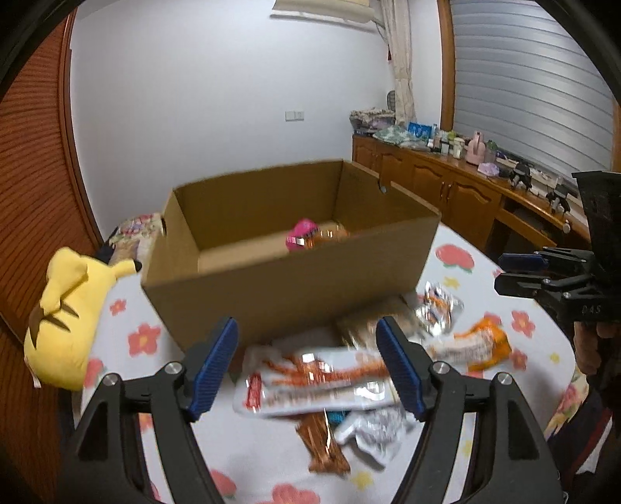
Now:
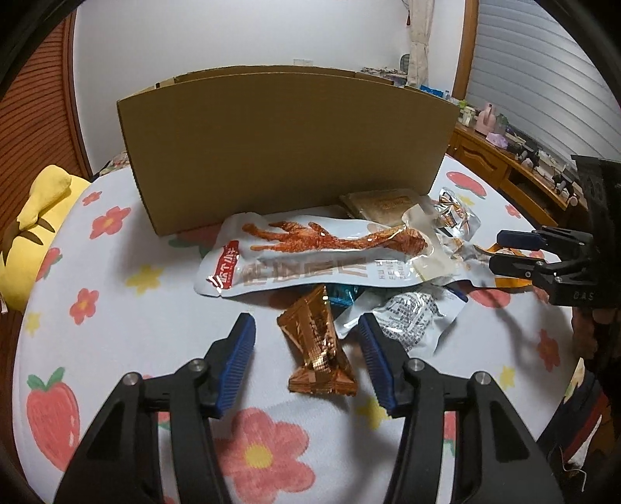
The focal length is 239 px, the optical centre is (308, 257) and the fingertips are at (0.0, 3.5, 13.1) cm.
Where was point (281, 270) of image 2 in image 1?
[294, 397]
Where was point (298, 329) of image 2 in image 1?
[310, 439]
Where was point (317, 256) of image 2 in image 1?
[318, 387]
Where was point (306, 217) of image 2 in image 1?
[309, 349]
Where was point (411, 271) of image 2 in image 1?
[388, 393]
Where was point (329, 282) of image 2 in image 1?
[328, 406]
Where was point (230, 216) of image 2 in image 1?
[249, 347]
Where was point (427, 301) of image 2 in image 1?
[398, 414]
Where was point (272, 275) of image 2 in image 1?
[288, 399]
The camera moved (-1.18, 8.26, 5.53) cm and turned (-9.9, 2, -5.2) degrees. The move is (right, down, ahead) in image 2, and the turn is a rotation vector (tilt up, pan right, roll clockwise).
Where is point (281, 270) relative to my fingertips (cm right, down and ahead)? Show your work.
Same point in image 1: (294, 397)
Lens distortion: too large to triangulate
Depth by eye ≈ 15.2 cm
Right of the camera = (x − centre x) × depth ÷ focal length = (281 − 308) × 15.2 ÷ 239 = -1.7 cm
Down from the camera = (y − centre y) × depth ÷ focal length = (270 − 257) × 15.2 ÷ 239 = 0.8 cm
Offset = (right, down, depth) − fingertips = (-1.7, 0.8, 15.2) − (0.0, 3.5, 13.1) = (-1.7, -2.7, 2.1) cm
Would the fingertips close on that exact spot? no
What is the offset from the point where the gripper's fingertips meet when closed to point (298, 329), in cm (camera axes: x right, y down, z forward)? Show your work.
Same point in image 1: (310, 439)
Lens distortion: too large to triangulate
Depth by eye ≈ 12.4 cm
Right of the camera ≈ -0.5 cm
Down from the camera ≈ 3.9 cm
Offset = (right, down, depth) − fingertips = (-0.5, 3.9, 12.4) − (0.0, 3.5, 13.1) = (-0.5, 0.4, -0.7) cm
Would the fingertips close on that exact spot? yes
